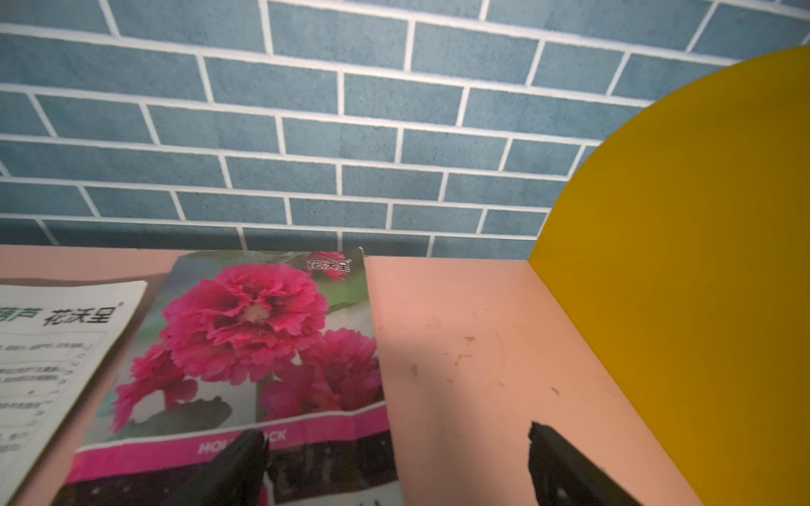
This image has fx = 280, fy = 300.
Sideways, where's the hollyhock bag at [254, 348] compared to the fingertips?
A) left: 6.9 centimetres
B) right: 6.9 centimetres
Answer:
A
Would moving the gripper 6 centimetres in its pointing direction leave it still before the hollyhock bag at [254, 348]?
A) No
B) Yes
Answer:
A
